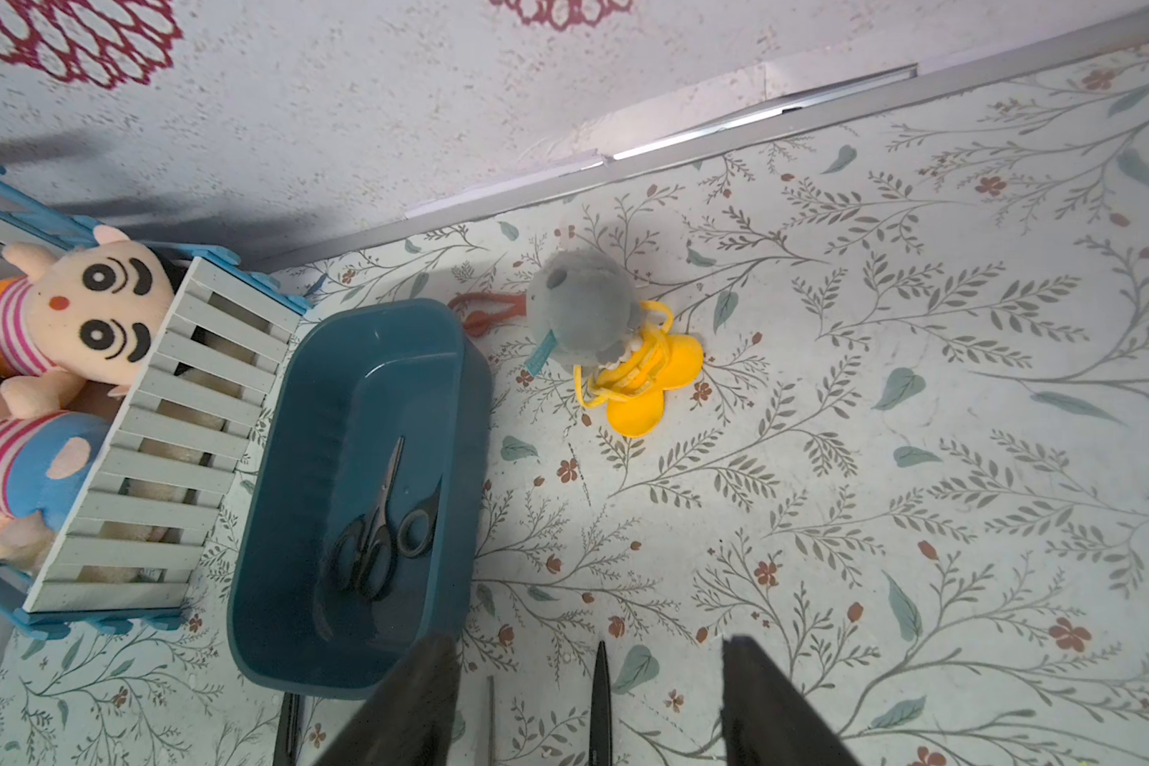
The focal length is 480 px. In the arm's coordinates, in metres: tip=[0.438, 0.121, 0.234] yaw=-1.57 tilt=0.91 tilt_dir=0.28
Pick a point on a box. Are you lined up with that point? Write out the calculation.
Box: at (274, 566)
Where the gripper would land, going straight down: (708, 628)
Offset right in the picture ≈ -0.309 m
Offset up in the picture ≈ 0.033 m
Picture right, in the arm's axes = (cos(yaw), sin(yaw)) = (cos(-1.57), sin(-1.57)) = (0.001, -1.000)
Picture up, in the arm's axes = (-sin(yaw), cos(yaw)) = (1.000, 0.001)
Move = offset right × picture right + offset up × picture up = -0.309 × (0.001, -1.000) + 0.033 × (1.000, 0.001) = (0.033, 0.309) m
Goal = tip + move = (0.438, 0.121) + (0.033, 0.309) = (0.471, 0.430) m
Distance to move = √(0.033² + 0.309²) = 0.311 m
Lined up (within 0.02 m)? 0.311 ≥ 0.02, so no
